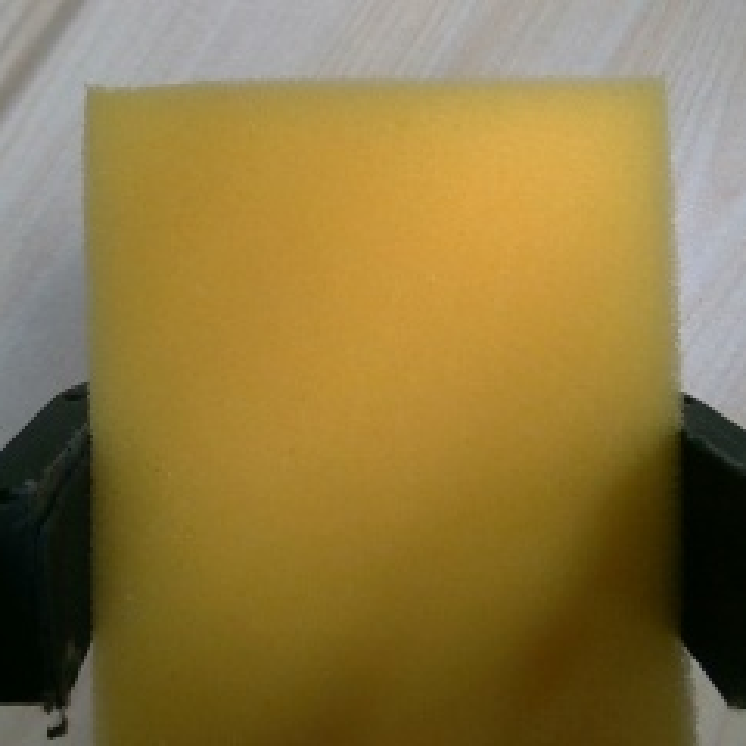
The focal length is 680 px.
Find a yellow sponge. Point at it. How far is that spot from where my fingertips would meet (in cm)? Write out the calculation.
Where the fingertips would meet: pixel (365, 418), depth ≈ 11.4 cm
Yellow sponge: pixel (383, 265), depth ≈ 7.2 cm
Forward = object depth − fingertip depth = 7.2 − 11.4 = -4.2 cm
Right of the fingertips ≈ -0.1 cm
Down from the fingertips ≈ -1.9 cm
Straight-line distance = √(forward² + right² + down²) = √((-4.2)² + (-0.1)² + (-1.9)²) = 4.6 cm
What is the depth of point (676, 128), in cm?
15.7
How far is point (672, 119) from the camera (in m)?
0.157
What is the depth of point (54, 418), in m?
0.083
